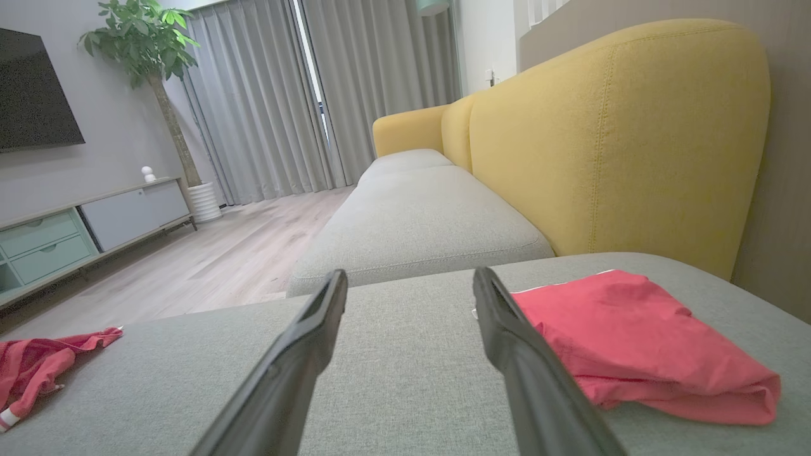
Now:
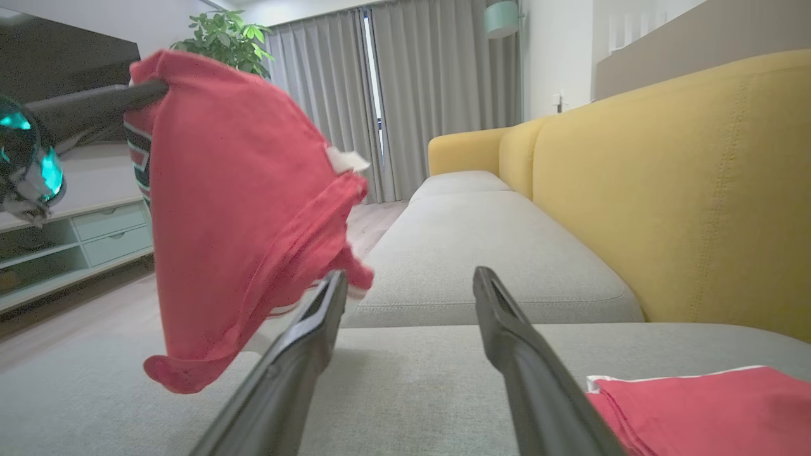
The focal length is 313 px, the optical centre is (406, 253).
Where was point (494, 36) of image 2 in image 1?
[427, 13]
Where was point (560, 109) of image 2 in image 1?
[492, 83]
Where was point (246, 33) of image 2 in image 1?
[165, 18]
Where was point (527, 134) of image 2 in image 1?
[463, 110]
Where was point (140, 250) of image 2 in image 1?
[77, 261]
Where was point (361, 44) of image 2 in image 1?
[292, 23]
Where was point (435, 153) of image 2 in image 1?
[380, 134]
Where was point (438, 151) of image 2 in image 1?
[382, 132]
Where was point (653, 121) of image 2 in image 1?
[551, 90]
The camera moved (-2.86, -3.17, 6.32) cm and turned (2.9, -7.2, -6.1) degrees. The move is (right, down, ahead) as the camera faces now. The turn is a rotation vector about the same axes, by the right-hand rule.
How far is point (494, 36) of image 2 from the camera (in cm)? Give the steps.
Same point in image 1: (427, 13)
Lens distortion: small
With the camera's turn undone = (427, 13) rotated by (-2.9, 7.2, 6.1) degrees = (490, 38)
Parallax in x = 490 - 494 = -4 px, too small to triangulate
Depth by eye ~ 269.3 cm
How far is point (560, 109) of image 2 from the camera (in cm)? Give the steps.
Same point in image 1: (492, 83)
Lens distortion: small
With the camera's turn undone = (492, 83) rotated by (-2.9, 7.2, 6.1) degrees = (551, 108)
Parallax in x = 551 - 560 = -9 px, too small to triangulate
Depth by eye ~ 192.5 cm
